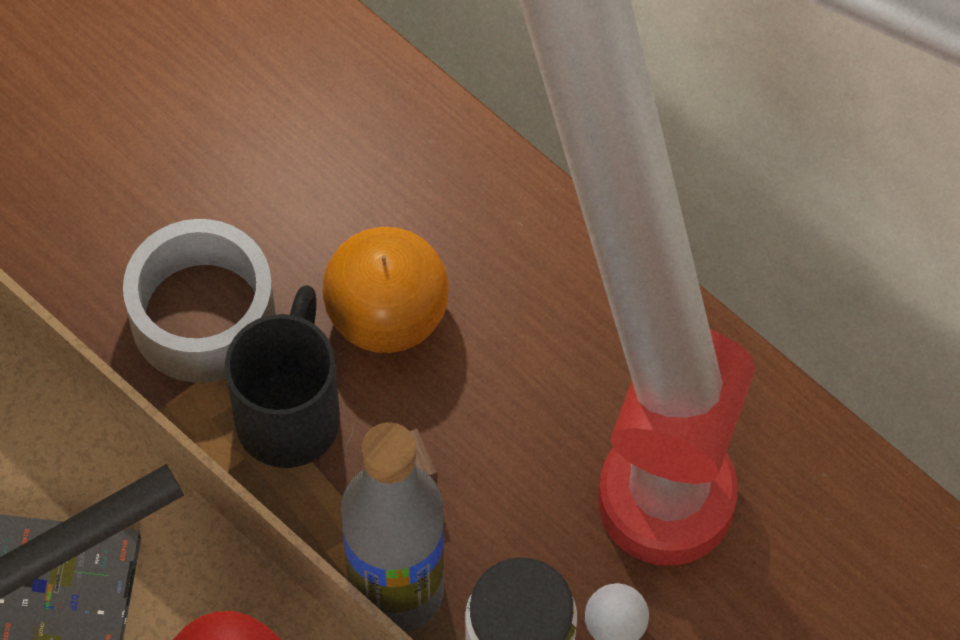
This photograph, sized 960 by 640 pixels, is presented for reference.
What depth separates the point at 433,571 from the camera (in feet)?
5.72

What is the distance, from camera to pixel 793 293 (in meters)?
2.12

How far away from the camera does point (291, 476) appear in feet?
6.09

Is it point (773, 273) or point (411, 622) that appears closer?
point (411, 622)

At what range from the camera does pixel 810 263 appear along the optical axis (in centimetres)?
206.7

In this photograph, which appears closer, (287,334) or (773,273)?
(287,334)

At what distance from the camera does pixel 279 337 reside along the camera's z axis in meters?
1.83

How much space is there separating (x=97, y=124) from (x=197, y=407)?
224 mm

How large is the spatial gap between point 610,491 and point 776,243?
34.1 cm

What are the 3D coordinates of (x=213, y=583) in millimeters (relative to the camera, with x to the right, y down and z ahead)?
(-168, 166, 1823)

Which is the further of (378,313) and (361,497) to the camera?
(378,313)

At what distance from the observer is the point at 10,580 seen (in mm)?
1686

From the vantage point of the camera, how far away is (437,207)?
1.94m

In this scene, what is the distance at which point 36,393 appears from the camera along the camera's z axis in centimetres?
187.8

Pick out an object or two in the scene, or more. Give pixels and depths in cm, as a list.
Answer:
- mug (283, 381): 187.9 cm
- ball (616, 613): 177.8 cm

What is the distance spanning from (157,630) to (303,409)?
17.0cm

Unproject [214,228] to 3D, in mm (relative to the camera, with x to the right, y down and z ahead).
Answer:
(-172, -59, 1877)

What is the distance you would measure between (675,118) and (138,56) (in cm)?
38.3
